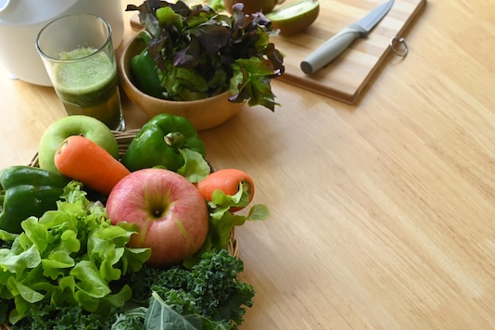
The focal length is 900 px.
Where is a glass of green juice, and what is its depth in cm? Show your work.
Location: (82, 67)
Endpoints: (61, 17), (110, 129)
Size in the image = √((110 - 61)² + (129 - 17)²) = 122 px
Actual size ≈ 13.4 cm
Distance = focal length · actual size / size in the image = 900 · 13.4 / 122 = 98.9 cm
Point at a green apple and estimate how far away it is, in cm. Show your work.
Location: (70, 130)
Endpoints: (39, 145), (109, 129)
Size in the image = √((109 - 39)² + (145 - 129)²) = 72 px
Actual size ≈ 7.5 cm
Distance = focal length · actual size / size in the image = 900 · 7.5 / 72 = 93.8 cm
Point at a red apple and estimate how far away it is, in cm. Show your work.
Location: (160, 213)
Endpoints: (121, 179), (198, 248)
Size in the image = √((198 - 121)² + (248 - 179)²) = 103 px
Actual size ≈ 9.8 cm
Distance = focal length · actual size / size in the image = 900 · 9.8 / 103 = 85.6 cm
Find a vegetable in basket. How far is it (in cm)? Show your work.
Location: (168, 147)
Endpoints: (132, 141), (205, 154)
Size in the image = √((205 - 132)² + (154 - 141)²) = 74 px
Actual size ≈ 7.7 cm
Distance = focal length · actual size / size in the image = 900 · 7.7 / 74 = 93.6 cm
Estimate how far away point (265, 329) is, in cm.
87.0
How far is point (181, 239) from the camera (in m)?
0.840
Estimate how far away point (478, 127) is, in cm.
104.0
